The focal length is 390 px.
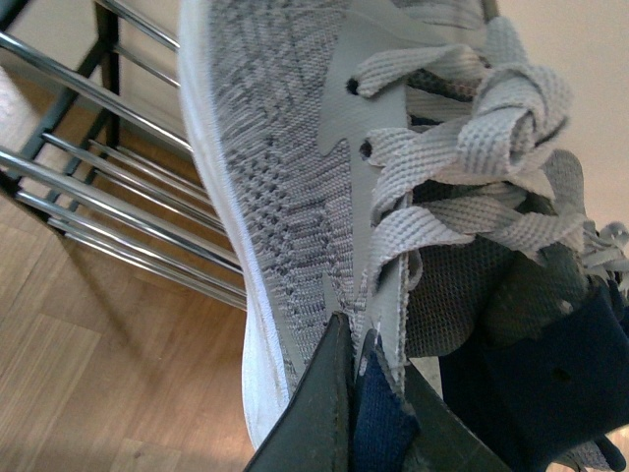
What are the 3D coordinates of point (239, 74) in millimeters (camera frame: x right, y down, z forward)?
(-21, -47, 110)

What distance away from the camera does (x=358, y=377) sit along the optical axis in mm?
75

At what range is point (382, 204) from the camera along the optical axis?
0.074m

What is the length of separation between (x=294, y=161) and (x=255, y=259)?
3.1cm

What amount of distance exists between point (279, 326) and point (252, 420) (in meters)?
0.040

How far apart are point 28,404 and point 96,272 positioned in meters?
0.217

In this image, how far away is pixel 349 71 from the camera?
0.096 meters

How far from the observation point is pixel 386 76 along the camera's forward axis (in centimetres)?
8.6

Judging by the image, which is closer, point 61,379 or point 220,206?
point 220,206

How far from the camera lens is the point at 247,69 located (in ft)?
0.357

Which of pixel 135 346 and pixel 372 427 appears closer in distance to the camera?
pixel 372 427

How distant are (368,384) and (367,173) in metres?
0.044

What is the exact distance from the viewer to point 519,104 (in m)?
0.068

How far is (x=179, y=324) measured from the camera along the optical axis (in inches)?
27.58

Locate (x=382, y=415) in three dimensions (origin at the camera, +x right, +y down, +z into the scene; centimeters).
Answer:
(1.1, 2.8, 6.3)

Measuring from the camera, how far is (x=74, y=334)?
2.059 feet

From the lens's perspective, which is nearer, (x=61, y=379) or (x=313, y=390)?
(x=313, y=390)

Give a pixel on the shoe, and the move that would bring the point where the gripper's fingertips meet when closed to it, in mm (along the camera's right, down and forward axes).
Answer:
(285,196), offset (-17, -34, 7)
